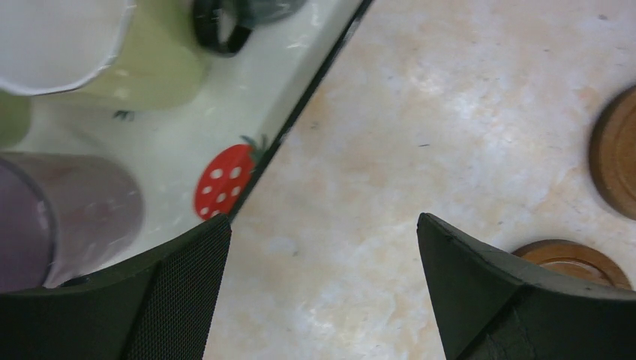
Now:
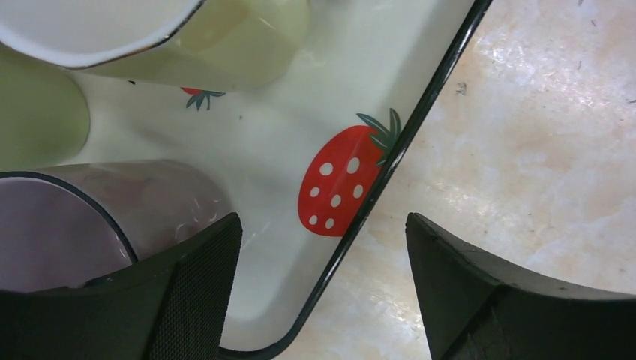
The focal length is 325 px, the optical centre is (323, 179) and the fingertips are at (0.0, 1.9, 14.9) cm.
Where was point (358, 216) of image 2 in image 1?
[233, 208]
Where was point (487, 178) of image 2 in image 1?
[329, 190]
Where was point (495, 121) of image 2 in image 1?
[336, 150]
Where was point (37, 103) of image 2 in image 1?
out of view
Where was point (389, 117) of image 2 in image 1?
[262, 139]
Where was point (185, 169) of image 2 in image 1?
[109, 164]
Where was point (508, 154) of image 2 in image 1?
[344, 173]
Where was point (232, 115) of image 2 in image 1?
[148, 127]
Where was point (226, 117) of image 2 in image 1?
[143, 128]
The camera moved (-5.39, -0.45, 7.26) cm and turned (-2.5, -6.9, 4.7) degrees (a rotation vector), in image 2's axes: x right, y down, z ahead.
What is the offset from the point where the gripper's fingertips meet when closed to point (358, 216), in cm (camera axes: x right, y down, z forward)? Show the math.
Same point in image 1: (233, 208)
Lens distortion: small
Corrected for the turn = (233, 208) rotated by (2.5, 6.9, -4.7) degrees = (276, 199)
Shift in x = 276 - 358 = -82 px
Pixels from centre = 276 - 323 = -47 px
Depth = (focal length * move right - pixels from centre * move ahead) / shift = (325 * (-5.39) - (-47) * 7.26) / (-82) = (-1751.75 - (-341.22)) / (-82) = -1410.53 / (-82) = 17.2 cm
Right of the camera = (x - centre x) * depth / focal length = (358 - 323) * 17.2 / 325 = 1.9 cm
Down from the camera = (y - centre y) * depth / focal length = (216 - 179) * 17.2 / 325 = 2.0 cm
From the fingertips = (right, down, depth) - fingertips = (1.9, 2.0, 17.2) - (0.0, 1.9, 14.9) = (1.9, 0.1, 2.3) cm
Between the fingers? maybe
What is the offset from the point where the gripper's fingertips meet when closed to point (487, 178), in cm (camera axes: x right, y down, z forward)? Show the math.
Same point in image 1: (329, 190)
Lens distortion: small
Corrected for the turn = (329, 190) rotated by (2.5, 6.9, -4.7) degrees = (369, 174)
Shift in x = 369 - 487 = -118 px
Pixels from centre = 369 - 323 = 46 px
Depth = (focal length * move right - pixels from centre * move ahead) / shift = (325 * (-5.39) - 46 * 7.26) / (-118) = (-1751.75 - 333.96) / (-118) = -2085.71 / (-118) = 17.7 cm
Right of the camera = (x - centre x) * depth / focal length = (487 - 323) * 17.7 / 325 = 8.9 cm
Down from the camera = (y - centre y) * depth / focal length = (178 - 179) * 17.7 / 325 = -0.1 cm
From the fingertips = (right, down, depth) - fingertips = (8.9, -0.1, 17.7) - (0.0, 1.9, 14.9) = (8.9, -2.0, 2.8) cm
Between the fingers? no
